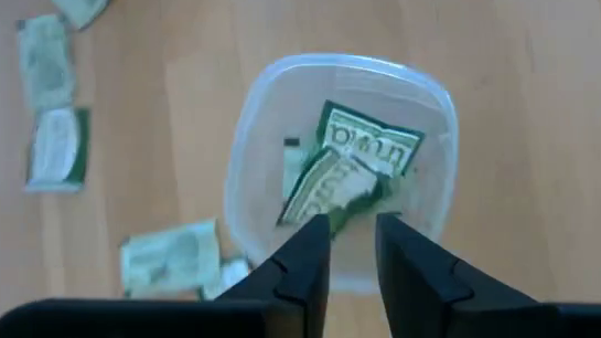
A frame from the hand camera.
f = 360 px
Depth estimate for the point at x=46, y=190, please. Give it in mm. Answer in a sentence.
The distance from the camera to the point at x=46, y=190 is 228 millimetres.
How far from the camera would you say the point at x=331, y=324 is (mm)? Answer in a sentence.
The point at x=331, y=324 is at a depth of 64 millimetres.
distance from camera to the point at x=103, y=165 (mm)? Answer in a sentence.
By my estimate, the point at x=103, y=165 is 221 millimetres from the camera.
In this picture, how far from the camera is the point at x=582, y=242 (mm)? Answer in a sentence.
The point at x=582, y=242 lies at roughly 154 millimetres from the camera.
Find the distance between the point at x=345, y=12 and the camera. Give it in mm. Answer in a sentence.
The distance between the lens and the point at x=345, y=12 is 192 millimetres.
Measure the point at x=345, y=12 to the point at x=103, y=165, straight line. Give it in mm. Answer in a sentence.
In the real scene, the point at x=345, y=12 and the point at x=103, y=165 are separated by 168 millimetres, point to point.
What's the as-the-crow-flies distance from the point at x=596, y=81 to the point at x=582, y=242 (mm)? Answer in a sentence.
The distance separating the point at x=596, y=81 and the point at x=582, y=242 is roughly 76 millimetres.
